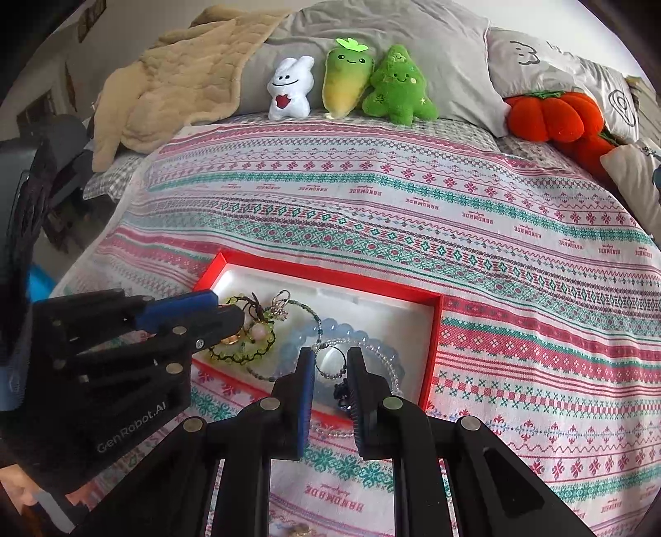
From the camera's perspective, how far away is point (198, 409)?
0.175m

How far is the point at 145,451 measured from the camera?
0.468 feet

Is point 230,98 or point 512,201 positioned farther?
point 230,98

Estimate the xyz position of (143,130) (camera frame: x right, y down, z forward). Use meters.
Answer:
(-0.672, -0.570, 0.586)

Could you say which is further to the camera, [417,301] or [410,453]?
[417,301]

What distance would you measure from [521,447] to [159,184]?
0.708 m

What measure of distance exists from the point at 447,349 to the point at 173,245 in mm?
333

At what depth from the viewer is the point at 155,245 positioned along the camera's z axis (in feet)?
0.948

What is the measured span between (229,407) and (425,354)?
0.498ft

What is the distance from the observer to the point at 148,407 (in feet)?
0.201

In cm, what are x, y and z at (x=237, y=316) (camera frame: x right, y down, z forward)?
(-5.6, 1.6, 14.4)

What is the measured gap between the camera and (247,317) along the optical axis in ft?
0.591

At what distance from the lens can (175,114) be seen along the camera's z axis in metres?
0.573

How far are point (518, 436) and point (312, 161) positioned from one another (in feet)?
1.344

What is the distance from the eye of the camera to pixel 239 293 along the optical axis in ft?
0.619

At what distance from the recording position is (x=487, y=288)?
0.210 m

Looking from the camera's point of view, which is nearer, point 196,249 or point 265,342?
point 265,342

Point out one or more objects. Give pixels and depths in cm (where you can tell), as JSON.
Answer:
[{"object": "thin dark ring", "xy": [330, 362]}, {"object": "clear beaded bracelet", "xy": [371, 350]}, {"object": "pale blue bead bracelet", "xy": [297, 343]}, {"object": "bedspread", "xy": [495, 247], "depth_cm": 24.4}]
